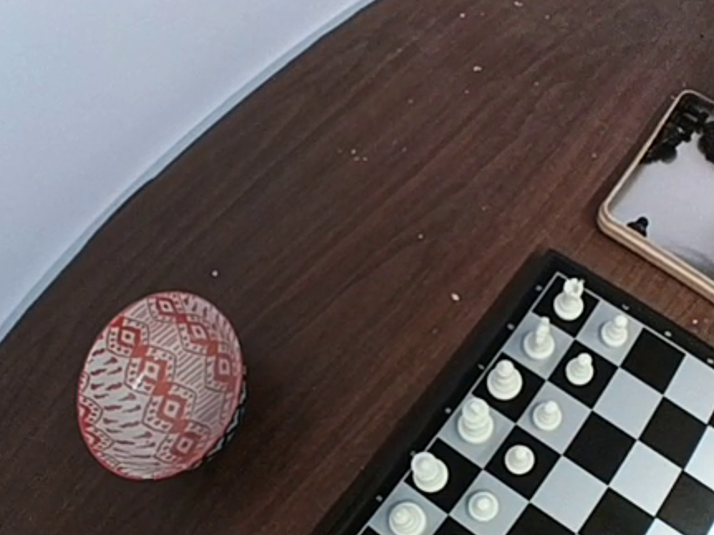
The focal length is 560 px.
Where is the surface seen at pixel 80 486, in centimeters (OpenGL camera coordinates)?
(-20.4, -15.2, -34.9)

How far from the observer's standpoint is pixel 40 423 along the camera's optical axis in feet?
1.260

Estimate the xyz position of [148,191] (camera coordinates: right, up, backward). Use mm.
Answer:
(-188, 70, -478)

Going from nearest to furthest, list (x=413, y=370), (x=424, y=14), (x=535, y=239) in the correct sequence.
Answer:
(x=413, y=370) → (x=535, y=239) → (x=424, y=14)

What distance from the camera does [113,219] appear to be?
47.1 cm

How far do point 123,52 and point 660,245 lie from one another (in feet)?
1.468

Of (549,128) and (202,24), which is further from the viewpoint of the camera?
(202,24)

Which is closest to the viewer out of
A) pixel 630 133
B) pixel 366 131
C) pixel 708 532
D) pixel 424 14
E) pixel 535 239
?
pixel 708 532

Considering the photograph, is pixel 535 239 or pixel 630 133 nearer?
pixel 535 239

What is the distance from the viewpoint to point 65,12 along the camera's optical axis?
0.370 m

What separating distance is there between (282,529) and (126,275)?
0.244m

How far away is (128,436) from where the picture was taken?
1.087 feet

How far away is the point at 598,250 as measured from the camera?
353 mm

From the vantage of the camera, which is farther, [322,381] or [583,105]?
[583,105]

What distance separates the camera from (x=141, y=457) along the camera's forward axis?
1.046 ft

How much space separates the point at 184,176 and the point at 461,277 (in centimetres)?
26.2

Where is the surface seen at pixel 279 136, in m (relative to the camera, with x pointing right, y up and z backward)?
(-0.068, 0.113, -0.473)

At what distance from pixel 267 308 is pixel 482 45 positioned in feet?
1.014

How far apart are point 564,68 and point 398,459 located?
0.357 meters

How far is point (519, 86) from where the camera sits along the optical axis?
1.460 feet

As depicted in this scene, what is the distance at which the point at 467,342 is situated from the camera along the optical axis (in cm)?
34.1

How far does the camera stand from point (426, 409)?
32.4 centimetres

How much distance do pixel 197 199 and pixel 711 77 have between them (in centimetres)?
46.4
